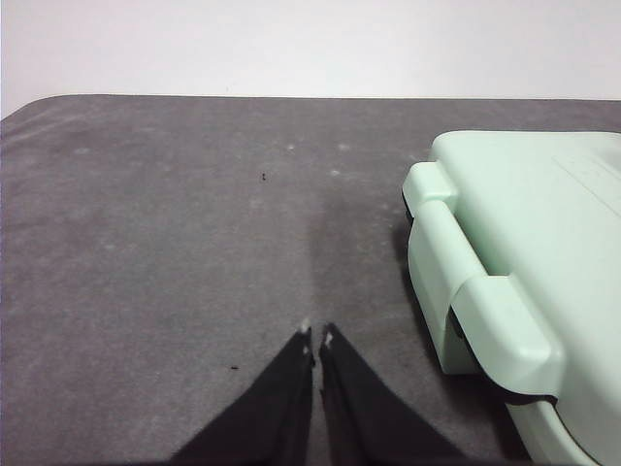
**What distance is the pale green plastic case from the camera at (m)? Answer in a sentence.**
From the look of it, the pale green plastic case is 0.216m from the camera.

